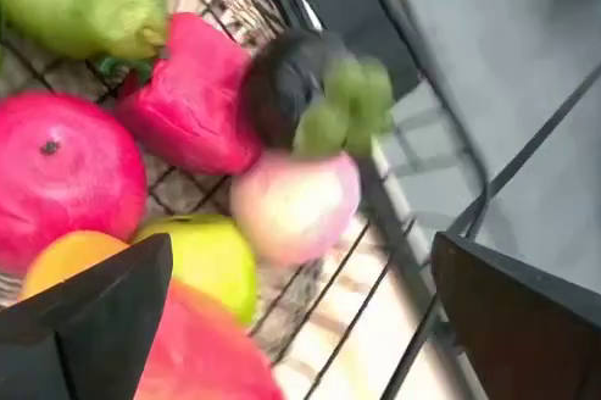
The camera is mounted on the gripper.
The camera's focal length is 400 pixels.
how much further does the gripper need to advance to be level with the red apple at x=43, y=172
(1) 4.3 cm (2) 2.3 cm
1

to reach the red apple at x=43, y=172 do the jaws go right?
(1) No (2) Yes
1

